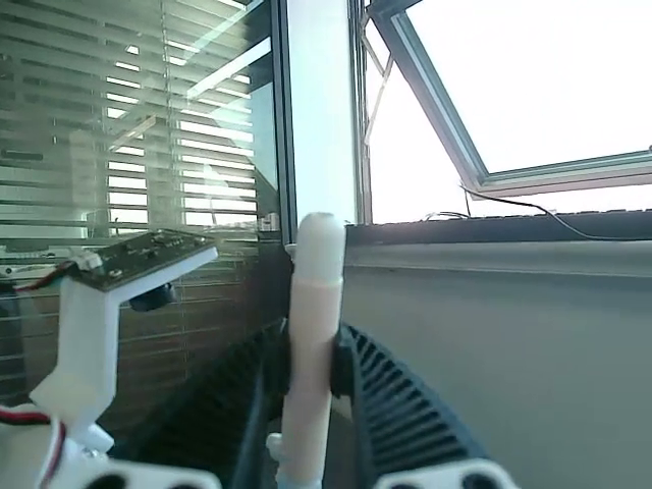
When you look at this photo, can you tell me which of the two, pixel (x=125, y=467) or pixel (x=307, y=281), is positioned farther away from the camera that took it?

Pixel (x=307, y=281)

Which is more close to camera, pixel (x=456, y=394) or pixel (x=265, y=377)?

Pixel (x=265, y=377)

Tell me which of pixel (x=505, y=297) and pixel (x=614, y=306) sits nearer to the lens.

Pixel (x=614, y=306)

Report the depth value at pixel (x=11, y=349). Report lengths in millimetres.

563 millimeters

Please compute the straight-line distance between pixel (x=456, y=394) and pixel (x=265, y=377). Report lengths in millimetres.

482 millimeters

